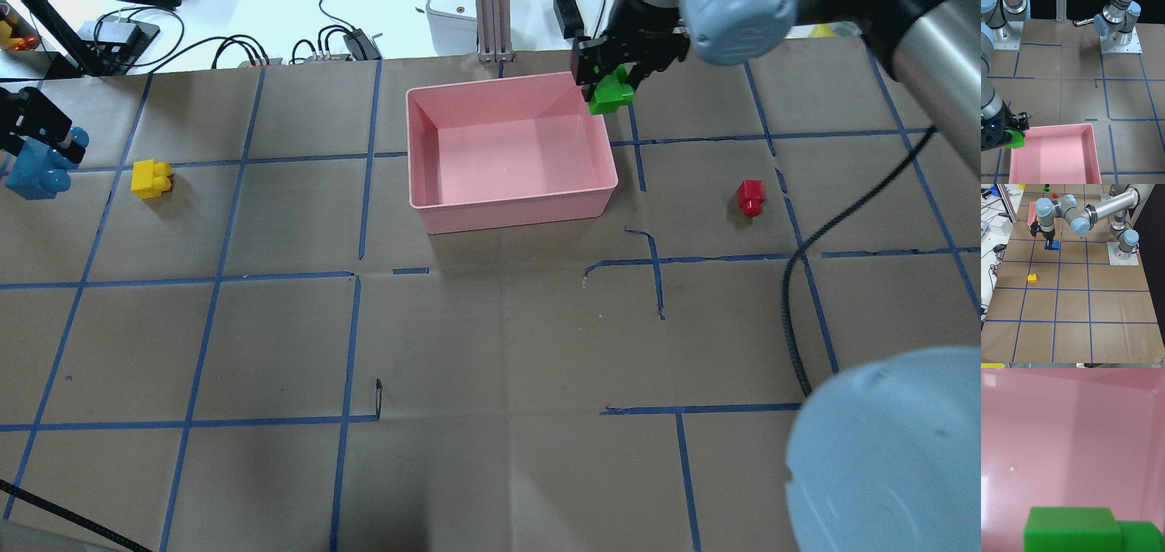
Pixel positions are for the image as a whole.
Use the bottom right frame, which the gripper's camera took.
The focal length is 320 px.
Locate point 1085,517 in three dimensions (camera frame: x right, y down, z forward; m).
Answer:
(0.005, 0.025, 0.137)

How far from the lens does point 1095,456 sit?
0.372 meters

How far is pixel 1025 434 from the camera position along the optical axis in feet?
1.249

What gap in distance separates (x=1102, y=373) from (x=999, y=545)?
0.231m

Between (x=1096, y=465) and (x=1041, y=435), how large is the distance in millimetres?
74

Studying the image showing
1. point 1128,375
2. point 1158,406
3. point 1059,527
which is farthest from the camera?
point 1158,406

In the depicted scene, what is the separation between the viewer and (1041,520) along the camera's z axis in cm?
13.0

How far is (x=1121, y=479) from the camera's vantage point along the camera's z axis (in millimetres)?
369

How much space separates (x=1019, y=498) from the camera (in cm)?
38.0

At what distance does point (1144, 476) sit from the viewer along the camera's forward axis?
366mm

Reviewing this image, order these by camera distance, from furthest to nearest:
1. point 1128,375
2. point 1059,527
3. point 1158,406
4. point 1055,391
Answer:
1. point 1055,391
2. point 1158,406
3. point 1128,375
4. point 1059,527

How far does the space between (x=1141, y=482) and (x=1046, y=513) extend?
0.245 m

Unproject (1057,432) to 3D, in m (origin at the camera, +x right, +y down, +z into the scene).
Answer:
(-0.018, -0.032, 0.377)

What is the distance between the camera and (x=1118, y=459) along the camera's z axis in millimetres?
370

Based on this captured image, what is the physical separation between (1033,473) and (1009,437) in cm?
5.2

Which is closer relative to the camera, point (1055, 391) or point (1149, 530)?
point (1149, 530)

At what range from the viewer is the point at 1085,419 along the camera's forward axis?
374 mm

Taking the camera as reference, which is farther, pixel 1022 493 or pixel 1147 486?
pixel 1022 493

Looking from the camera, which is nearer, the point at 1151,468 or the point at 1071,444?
the point at 1151,468

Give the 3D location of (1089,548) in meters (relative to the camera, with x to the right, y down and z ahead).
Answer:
(0.006, 0.034, 0.122)

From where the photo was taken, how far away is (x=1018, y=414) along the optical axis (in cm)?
38.2

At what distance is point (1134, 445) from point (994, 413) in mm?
170

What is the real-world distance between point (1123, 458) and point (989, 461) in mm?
160
